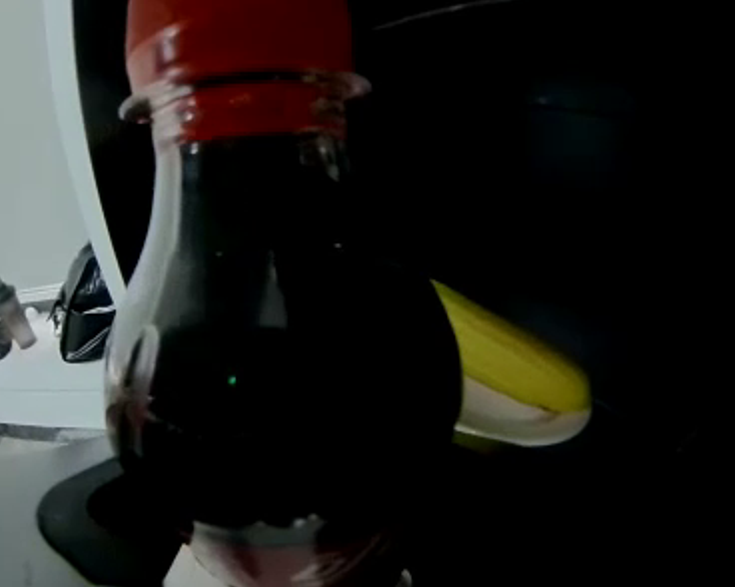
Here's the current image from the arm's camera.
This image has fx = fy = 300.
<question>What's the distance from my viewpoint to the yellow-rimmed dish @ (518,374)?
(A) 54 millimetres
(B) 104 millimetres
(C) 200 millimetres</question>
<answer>C</answer>
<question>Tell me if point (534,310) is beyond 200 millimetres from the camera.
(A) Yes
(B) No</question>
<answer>A</answer>
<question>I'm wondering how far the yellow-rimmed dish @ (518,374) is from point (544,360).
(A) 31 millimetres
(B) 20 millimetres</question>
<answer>B</answer>
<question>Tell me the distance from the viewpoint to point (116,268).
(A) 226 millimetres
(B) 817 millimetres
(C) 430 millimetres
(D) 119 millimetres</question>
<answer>D</answer>
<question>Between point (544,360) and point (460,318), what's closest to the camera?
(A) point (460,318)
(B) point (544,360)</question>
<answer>B</answer>
